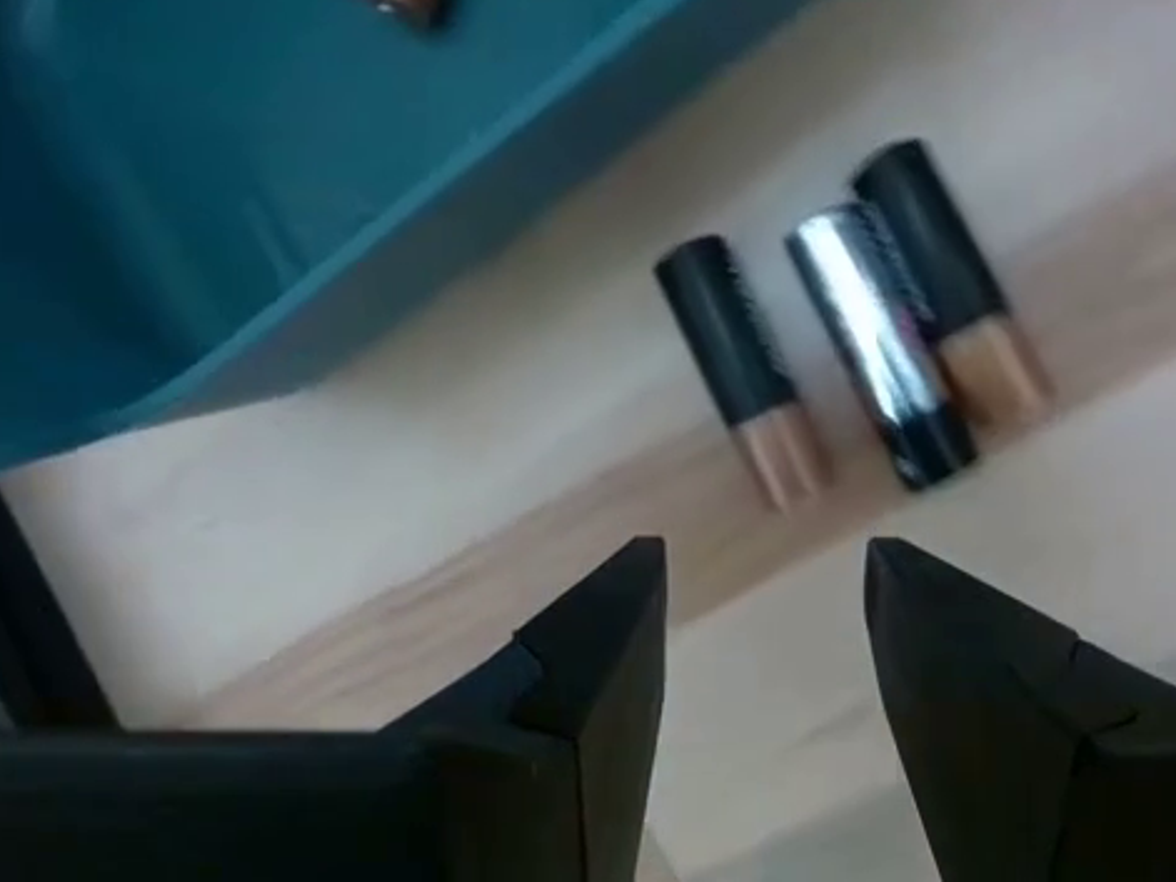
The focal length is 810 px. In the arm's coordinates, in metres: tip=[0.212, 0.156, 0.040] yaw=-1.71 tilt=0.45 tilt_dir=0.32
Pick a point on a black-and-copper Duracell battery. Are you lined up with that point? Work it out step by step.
Black-and-copper Duracell battery: pixel (730, 343)
Where the gripper would land: (785, 557)
Offset right in the image ~ -0.007 m
Offset up in the image ~ 0.036 m
Image right, in the arm's axes = (cos(yaw), sin(yaw)) = (cos(-1.71), sin(-1.71)) = (-0.139, -0.990)
Image up, in the arm's axes = (-sin(yaw), cos(yaw)) = (0.990, -0.139)
Move = offset right * image right + offset up * image up = -0.007 * (-0.139, -0.990) + 0.036 * (0.990, -0.139) = (0.037, 0.002) m
Goal = tip + move = (0.212, 0.156) + (0.037, 0.002) = (0.249, 0.158) m
Distance to move = sqrt(0.037**2 + 0.002**2) = 0.037 m
Lined up (within 0.02 m)? 0.037 >= 0.02, so no
